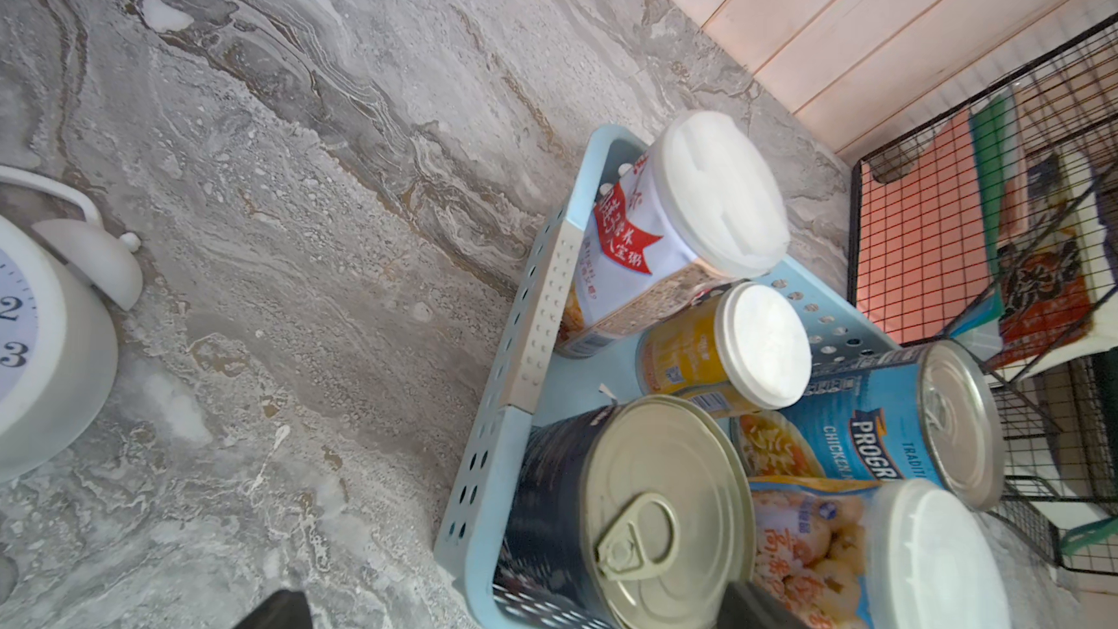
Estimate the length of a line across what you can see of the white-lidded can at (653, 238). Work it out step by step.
Actual size ≈ 5.7 cm
Opposite edges: (623, 174), (685, 306)
Size in pixels = sqrt((685 - 623)^2 + (306 - 174)^2) = 146 px
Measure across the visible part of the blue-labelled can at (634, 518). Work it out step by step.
Actual size ≈ 7.9 cm
Opposite edges: (594, 616), (683, 400)
Size in pixels = sqrt((683 - 594)^2 + (616 - 400)^2) = 234 px
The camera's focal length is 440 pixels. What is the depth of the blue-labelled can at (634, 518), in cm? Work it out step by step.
Depth = focal length * actual size / size in pixels = 440 * 7.9 / 234 = 14.9 cm
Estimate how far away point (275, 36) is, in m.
0.23
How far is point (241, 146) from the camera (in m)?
0.21
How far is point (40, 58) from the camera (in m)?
0.18
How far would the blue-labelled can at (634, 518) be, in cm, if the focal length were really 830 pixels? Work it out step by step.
Depth = focal length * actual size / size in pixels = 830 * 7.9 / 234 = 28.0 cm
